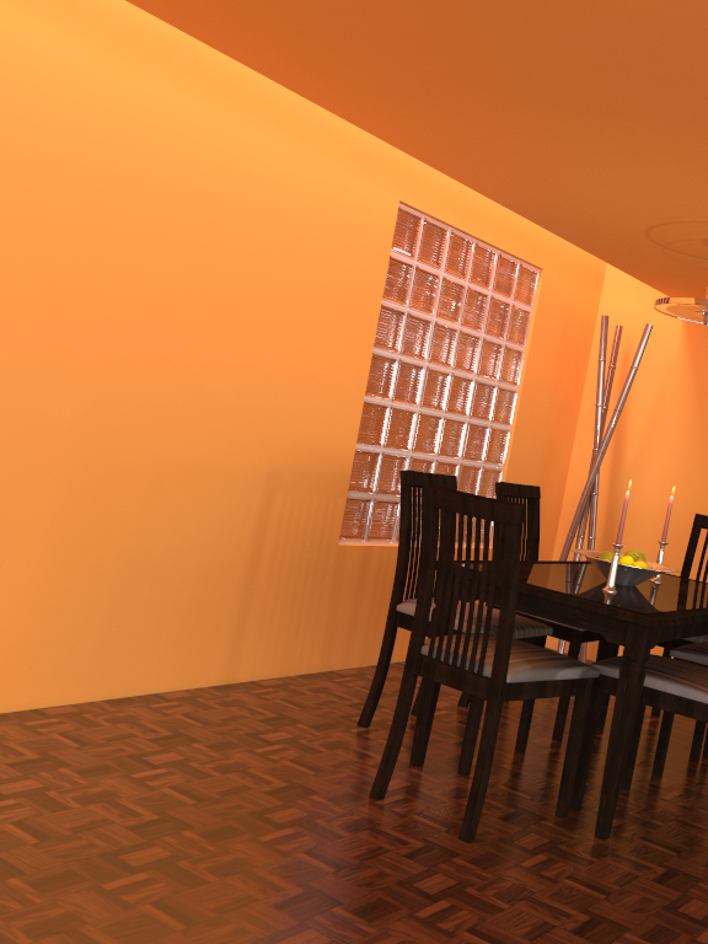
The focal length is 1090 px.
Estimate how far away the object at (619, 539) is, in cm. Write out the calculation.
Opposite edges: (628, 480), (610, 593)
True size ≈ 32.1 cm
Size in pixels = √((628 − 610)² + (593 − 480)²) = 114 px
Distance = focal length × true size / size in pixels = 1090 × 32.1 / 114 = 306.9 cm
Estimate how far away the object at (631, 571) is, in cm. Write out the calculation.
Opposite edges: (576, 553), (678, 572)
True size ≈ 31.7 cm
Size in pixels = √((678 − 576)² + (572 − 553)²) = 104 px
Distance = focal length × true size / size in pixels = 1090 × 31.7 / 104 = 332.2 cm
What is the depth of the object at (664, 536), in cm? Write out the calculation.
Opposite edges: (672, 486), (666, 573)
True size ≈ 28.4 cm
Size in pixels = √((672 − 666)² + (573 − 486)²) = 87 px
Distance = focal length × true size / size in pixels = 1090 × 28.4 / 87 = 355.8 cm
